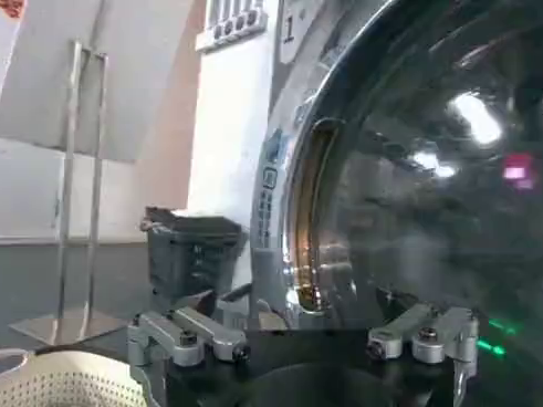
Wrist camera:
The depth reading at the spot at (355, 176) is 0.399m.
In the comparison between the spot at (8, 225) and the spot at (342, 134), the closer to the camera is the spot at (342, 134).
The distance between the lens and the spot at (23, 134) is 1.183m.
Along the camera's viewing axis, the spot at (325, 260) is 0.398m out.
